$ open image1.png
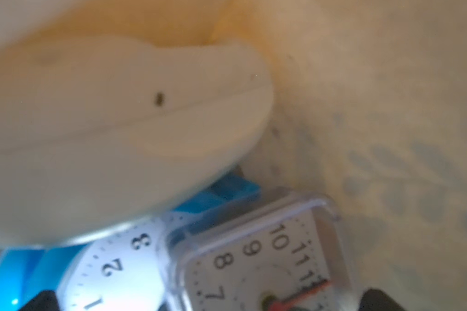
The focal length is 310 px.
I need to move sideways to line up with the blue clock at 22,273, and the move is 7.8 centimetres left.
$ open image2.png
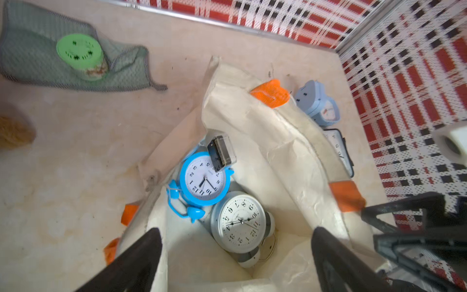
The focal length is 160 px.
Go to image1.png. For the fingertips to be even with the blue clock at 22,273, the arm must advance 2.9 centimetres.
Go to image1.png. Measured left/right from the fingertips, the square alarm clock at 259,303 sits 1.8 centimetres right.
